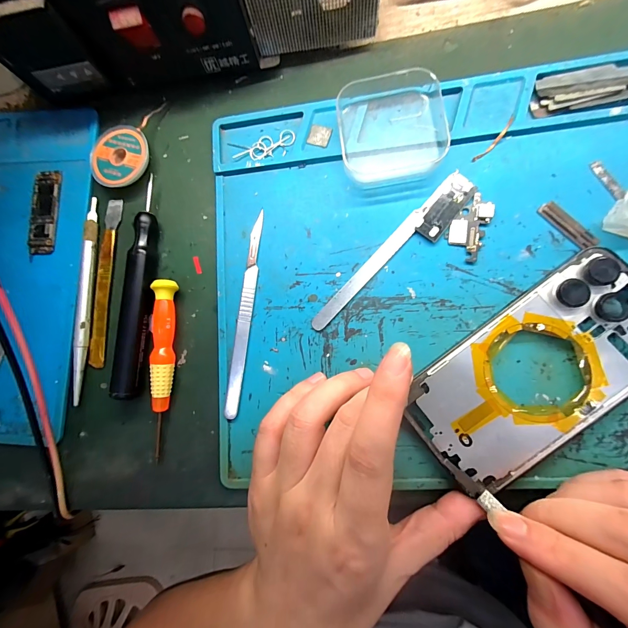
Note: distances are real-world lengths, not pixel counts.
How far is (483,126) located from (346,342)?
0.159 meters

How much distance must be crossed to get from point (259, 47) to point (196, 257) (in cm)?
14.4

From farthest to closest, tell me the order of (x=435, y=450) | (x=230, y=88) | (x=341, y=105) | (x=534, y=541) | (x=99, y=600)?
(x=99, y=600) → (x=230, y=88) → (x=341, y=105) → (x=435, y=450) → (x=534, y=541)

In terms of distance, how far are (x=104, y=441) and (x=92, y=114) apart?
0.239 m

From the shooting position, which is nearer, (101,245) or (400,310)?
(400,310)

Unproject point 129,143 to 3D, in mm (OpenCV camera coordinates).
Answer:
(-130, -120, 211)

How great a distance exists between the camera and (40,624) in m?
0.869

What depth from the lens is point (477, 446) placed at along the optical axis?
0.539ft

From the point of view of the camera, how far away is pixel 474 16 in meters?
0.204

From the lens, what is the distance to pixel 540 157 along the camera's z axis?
0.183 metres

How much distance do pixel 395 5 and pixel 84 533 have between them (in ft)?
4.567

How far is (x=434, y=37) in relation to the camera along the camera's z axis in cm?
20.5

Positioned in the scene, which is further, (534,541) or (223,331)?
(223,331)

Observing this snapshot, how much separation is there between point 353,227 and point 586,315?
0.460ft

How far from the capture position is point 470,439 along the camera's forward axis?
0.165m

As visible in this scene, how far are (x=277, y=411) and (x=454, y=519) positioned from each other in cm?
10.7

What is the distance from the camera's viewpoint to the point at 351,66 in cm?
20.9

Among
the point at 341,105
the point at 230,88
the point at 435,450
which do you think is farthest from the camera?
the point at 230,88

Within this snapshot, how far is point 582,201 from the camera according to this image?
0.178m

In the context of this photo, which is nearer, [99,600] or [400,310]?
[400,310]

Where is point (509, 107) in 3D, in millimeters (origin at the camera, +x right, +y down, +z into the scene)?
(121, -128, 186)

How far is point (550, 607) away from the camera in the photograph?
0.410 feet

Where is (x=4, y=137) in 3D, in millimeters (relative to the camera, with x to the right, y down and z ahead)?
(-240, -137, 233)
